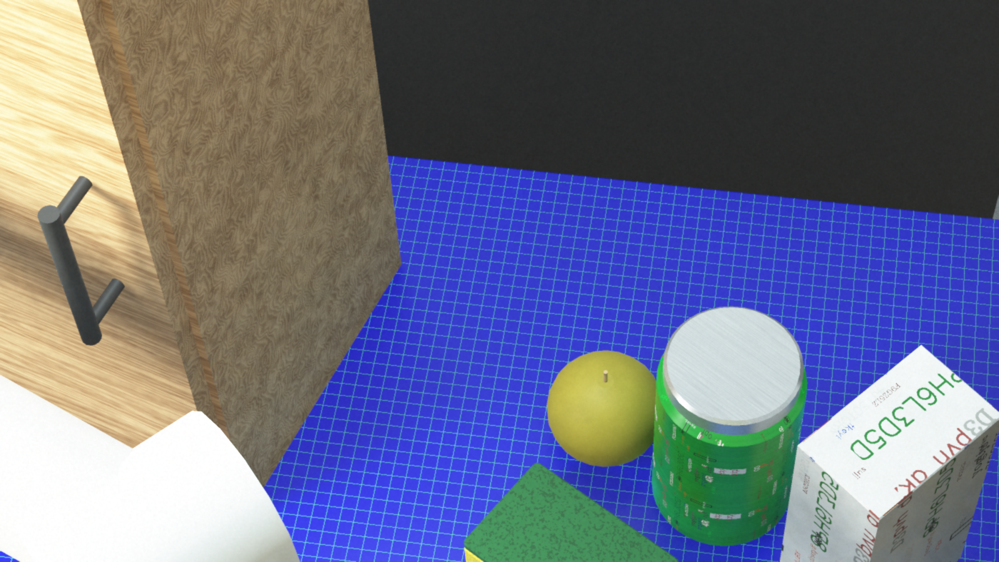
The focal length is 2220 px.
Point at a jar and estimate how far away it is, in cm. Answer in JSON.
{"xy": [727, 425], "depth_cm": 123.7}
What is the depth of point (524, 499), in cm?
135.0
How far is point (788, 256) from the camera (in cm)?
147.4
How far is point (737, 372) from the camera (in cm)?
125.3
